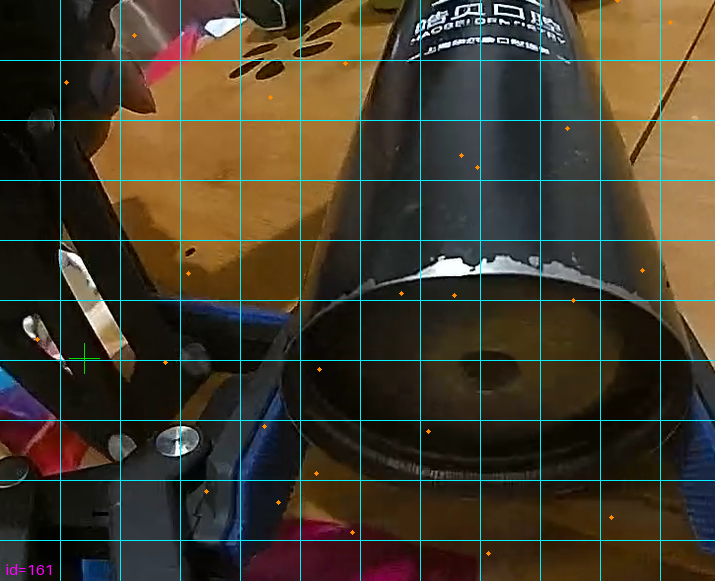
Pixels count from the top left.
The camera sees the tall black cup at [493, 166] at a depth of 8.4 centimetres.
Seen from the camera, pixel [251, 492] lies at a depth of 8.1 centimetres.
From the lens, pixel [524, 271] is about 7.0 centimetres away.
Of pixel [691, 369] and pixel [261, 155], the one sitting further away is pixel [261, 155].
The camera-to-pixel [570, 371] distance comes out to 8.1 centimetres.
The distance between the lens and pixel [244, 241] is 22.3 centimetres.
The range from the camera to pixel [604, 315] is 7.3 centimetres.
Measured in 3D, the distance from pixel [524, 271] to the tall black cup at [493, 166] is 2.2 centimetres.
